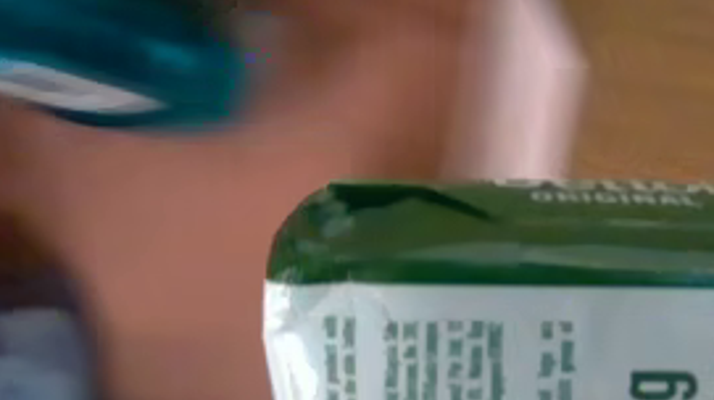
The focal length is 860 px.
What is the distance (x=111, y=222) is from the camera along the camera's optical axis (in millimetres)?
316

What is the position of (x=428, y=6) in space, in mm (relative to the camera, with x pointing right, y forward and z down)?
(21, 250, -55)

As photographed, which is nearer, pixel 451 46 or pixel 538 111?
pixel 538 111

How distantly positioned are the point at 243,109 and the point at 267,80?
0.01 m

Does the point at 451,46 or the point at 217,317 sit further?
the point at 217,317

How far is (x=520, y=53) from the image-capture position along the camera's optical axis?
0.19m

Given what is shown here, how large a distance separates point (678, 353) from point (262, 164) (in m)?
0.24

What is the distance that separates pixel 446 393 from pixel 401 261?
0.01 meters

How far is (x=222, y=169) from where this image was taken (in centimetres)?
30.2

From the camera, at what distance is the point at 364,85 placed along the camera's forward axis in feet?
0.94

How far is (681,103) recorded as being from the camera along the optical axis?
0.820 ft

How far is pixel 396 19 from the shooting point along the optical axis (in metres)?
0.28

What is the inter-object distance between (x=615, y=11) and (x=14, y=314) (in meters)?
0.21

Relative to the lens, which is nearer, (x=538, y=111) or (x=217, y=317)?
(x=538, y=111)

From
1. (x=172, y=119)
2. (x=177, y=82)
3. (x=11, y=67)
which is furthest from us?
(x=172, y=119)

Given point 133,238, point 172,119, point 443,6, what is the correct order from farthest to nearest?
point 133,238, point 172,119, point 443,6

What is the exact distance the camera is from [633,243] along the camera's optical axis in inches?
2.46

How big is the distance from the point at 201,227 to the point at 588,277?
25.3 centimetres

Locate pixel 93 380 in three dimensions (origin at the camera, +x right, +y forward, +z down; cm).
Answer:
(-8.9, 30.9, 6.3)

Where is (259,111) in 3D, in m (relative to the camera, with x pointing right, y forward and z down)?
(-0.031, 0.299, -0.029)

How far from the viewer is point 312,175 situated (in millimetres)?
290

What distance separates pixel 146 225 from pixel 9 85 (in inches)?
3.19

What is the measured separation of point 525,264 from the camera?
0.202 ft
